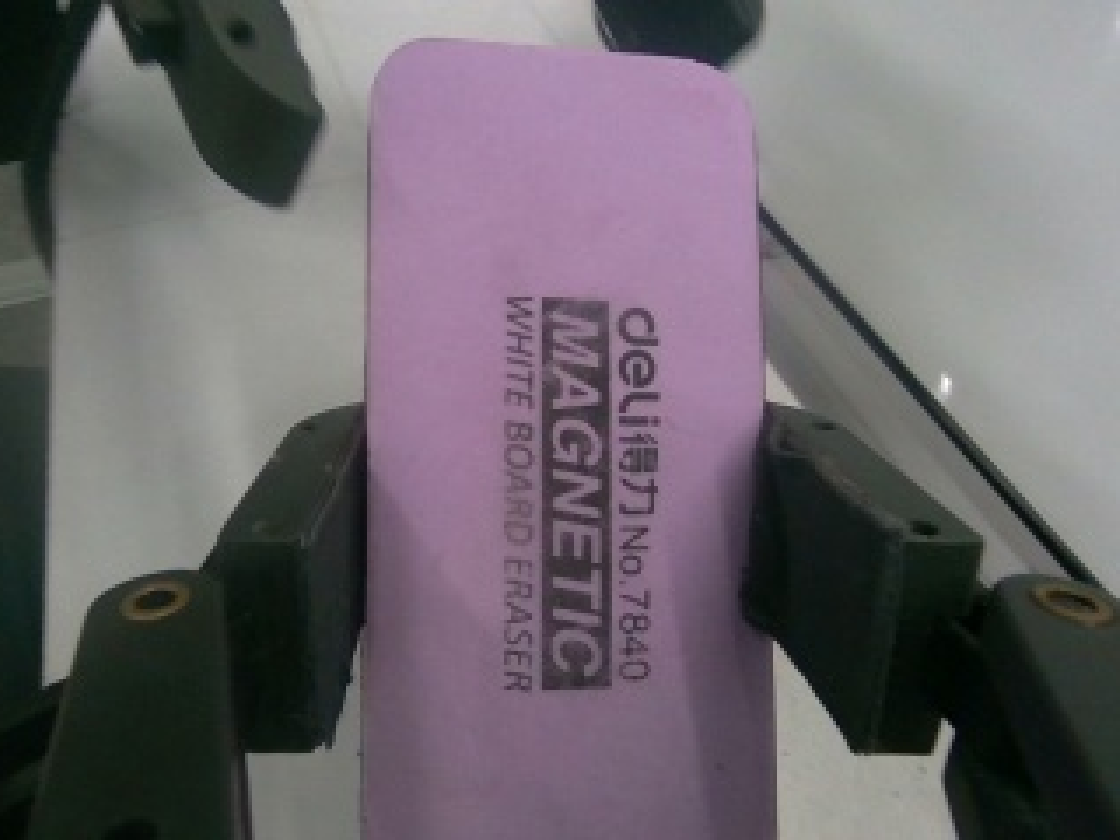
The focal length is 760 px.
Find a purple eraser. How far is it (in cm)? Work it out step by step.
Pixel: (568, 659)
Opposite edges: (369, 440), (754, 440)
Size in the image = 754 - 369 = 385 px
Real size ~ 4.5 cm
Depth = focal length * real size / size in the image = 760 * 4.5 / 385 = 8.9 cm
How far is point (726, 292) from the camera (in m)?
0.089
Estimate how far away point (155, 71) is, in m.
0.305
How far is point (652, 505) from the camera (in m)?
0.087
